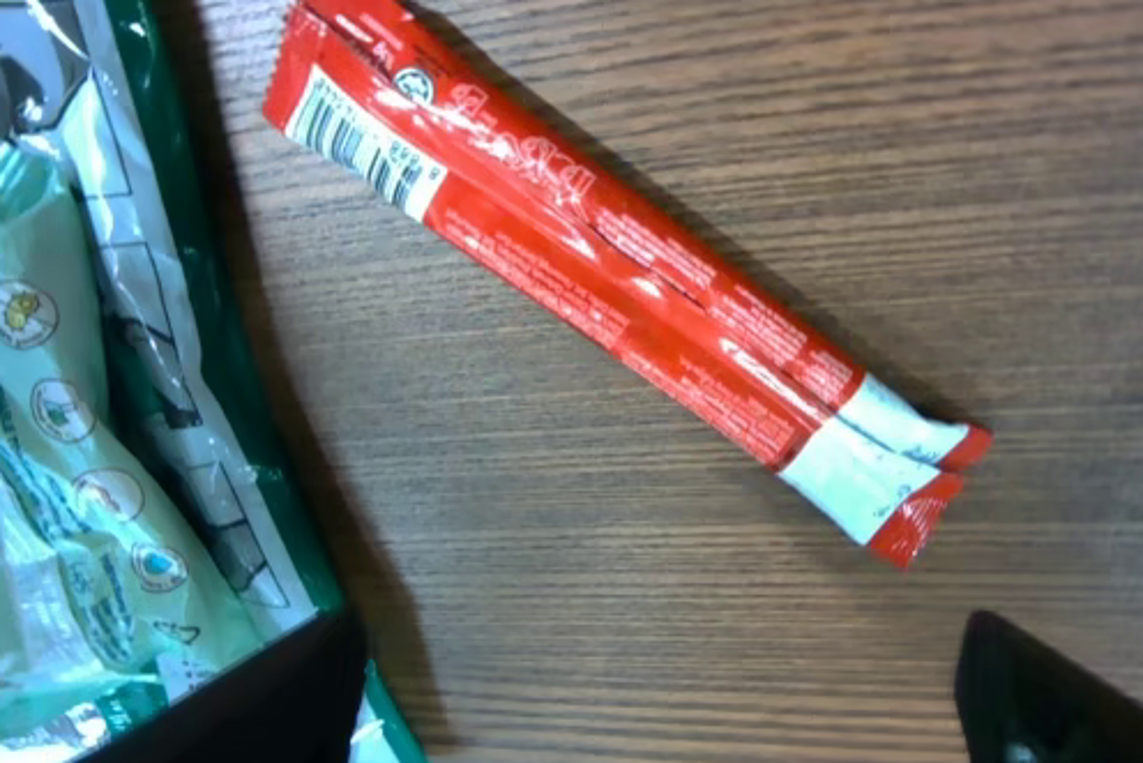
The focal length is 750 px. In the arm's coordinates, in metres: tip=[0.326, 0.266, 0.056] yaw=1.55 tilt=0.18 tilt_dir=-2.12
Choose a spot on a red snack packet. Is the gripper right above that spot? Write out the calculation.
Red snack packet: pixel (496, 144)
Where the gripper would land: (710, 434)
Gap right in the image: about -0.037 m
Gap up in the image: about 0.058 m
Image right, in the arm's axes = (cos(yaw), sin(yaw)) = (cos(1.55), sin(1.55)) = (0.021, 1.000)
Image up, in the arm's axes = (-sin(yaw), cos(yaw)) = (-1.000, 0.021)
Move = gap right * image right + gap up * image up = -0.037 * (0.021, 1.000) + 0.058 * (-1.000, 0.021) = (-0.059, -0.036) m
New position = tip + move = (0.326, 0.266) + (-0.059, -0.036) = (0.267, 0.230) m
Length of the move = sqrt((-0.059)^2 + (-0.036)^2) = 0.069 m
Lined up (within 0.02 m)? 0.069 >= 0.02, so no
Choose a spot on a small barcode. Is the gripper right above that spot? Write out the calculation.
Small barcode: pixel (332, 123)
Where the gripper would land: (710, 434)
Gap right in the image: about -0.069 m
Gap up in the image: about 0.062 m
Image right, in the arm's axes = (cos(yaw), sin(yaw)) = (cos(1.55), sin(1.55)) = (0.021, 1.000)
Image up, in the arm's axes = (-sin(yaw), cos(yaw)) = (-1.000, 0.021)
Move = gap right * image right + gap up * image up = -0.069 * (0.021, 1.000) + 0.062 * (-1.000, 0.021) = (-0.063, -0.068) m
New position = tip + move = (0.326, 0.266) + (-0.063, -0.068) = (0.263, 0.198) m
Length of the move = sqrt((-0.063)^2 + (-0.068)^2) = 0.093 m
Lined up (within 0.02 m)? 0.093 >= 0.02, so no
